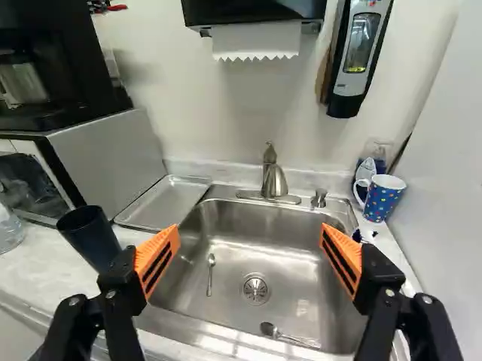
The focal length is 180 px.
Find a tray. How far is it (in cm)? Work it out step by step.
Location: (164, 204)
Edges: (136, 228), (199, 177)
Size in the image = sqrt((199 - 136)**2 + (228 - 177)**2) = 81 px
Physical size ~ 32.8 cm
Depth = focal length * physical size / size in the image = 180 * 32.8 / 81 = 72.9 cm
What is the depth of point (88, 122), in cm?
48.6
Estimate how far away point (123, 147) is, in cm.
60.0
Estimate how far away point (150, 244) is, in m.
0.142
